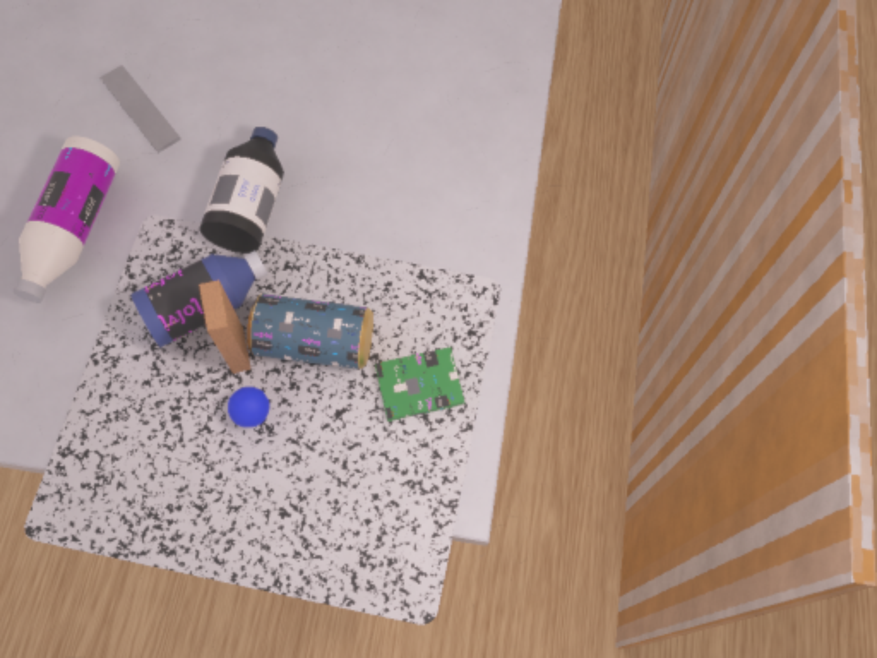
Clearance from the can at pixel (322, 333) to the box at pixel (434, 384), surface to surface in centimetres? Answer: 0.8cm.
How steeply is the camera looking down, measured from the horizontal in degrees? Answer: 67°.
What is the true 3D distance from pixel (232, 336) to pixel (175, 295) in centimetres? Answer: 9.6cm.
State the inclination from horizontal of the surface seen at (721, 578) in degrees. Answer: 90°.
